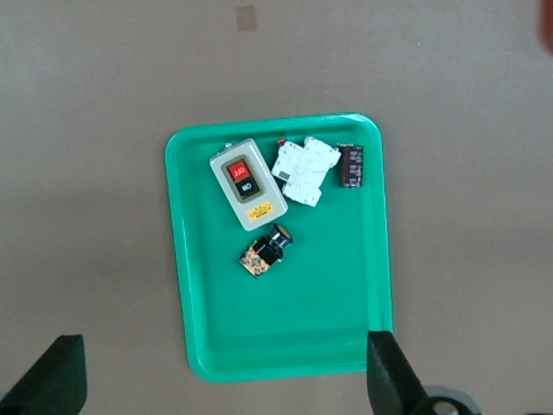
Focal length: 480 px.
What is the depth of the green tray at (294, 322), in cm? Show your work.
Physical size: about 33.1 cm
Opposite edges: (271, 120), (292, 375)
Size in pixels = sqrt((292 - 271)^2 + (375 - 120)^2) = 256 px
Depth = focal length * physical size / size in pixels = 480 * 33.1 / 256 = 62.1 cm
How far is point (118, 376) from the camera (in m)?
0.65
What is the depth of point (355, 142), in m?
0.60
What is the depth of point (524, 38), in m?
0.59
